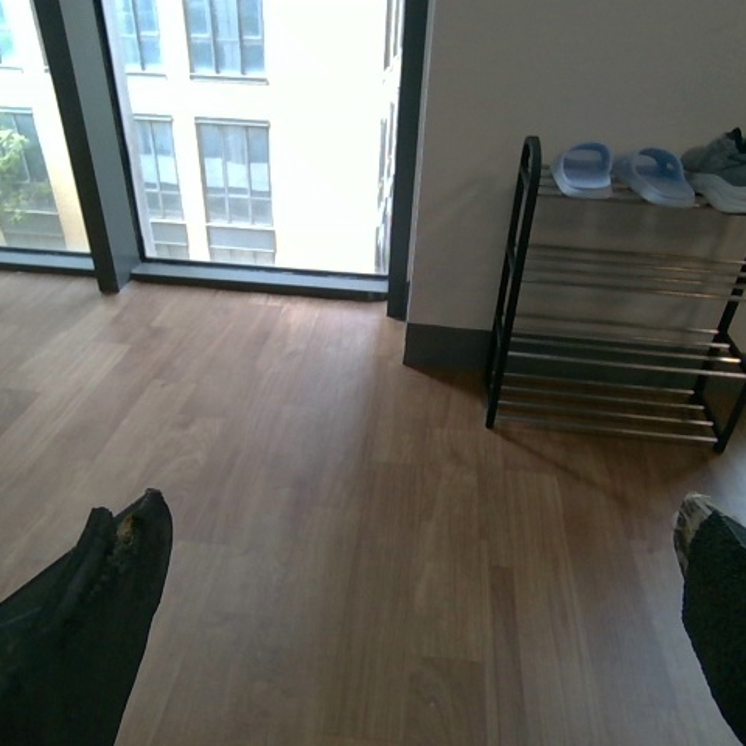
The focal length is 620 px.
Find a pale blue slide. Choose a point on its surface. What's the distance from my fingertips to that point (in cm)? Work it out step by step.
Where the fingertips would meet: at (416, 512), depth ≈ 10.2 cm
Pale blue slide: at (582, 170), depth ≈ 106.0 cm
Forward = object depth - fingertip depth = 106.0 - 10.2 = 95.8 cm
Right of the fingertips ≈ 36.9 cm
Down from the fingertips ≈ -38.5 cm
Distance = sqrt(forward^2 + right^2 + down^2) = sqrt(95.8^2 + 36.9^2 + (-38.5)^2) = 109.6 cm
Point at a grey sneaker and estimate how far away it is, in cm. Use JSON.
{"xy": [732, 170], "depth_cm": 99.8}
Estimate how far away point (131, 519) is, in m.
0.09
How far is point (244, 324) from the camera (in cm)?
161.8
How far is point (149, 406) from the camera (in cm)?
129.9
